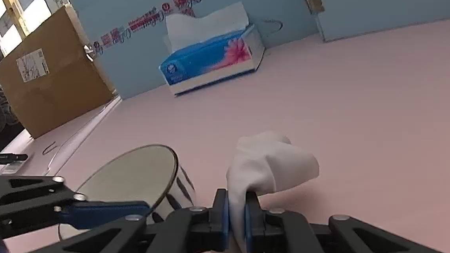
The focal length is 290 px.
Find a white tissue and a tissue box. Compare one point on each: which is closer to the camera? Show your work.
White tissue: pixel (186, 30), depth ≈ 48.9 cm
Tissue box: pixel (232, 54), depth ≈ 42.7 cm
Depths: 42.7 < 48.9
Answer: tissue box
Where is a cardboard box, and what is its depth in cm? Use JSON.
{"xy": [50, 83], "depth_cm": 69.8}
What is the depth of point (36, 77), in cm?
69.2
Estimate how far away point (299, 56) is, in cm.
42.0
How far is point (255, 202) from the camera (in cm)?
12.1
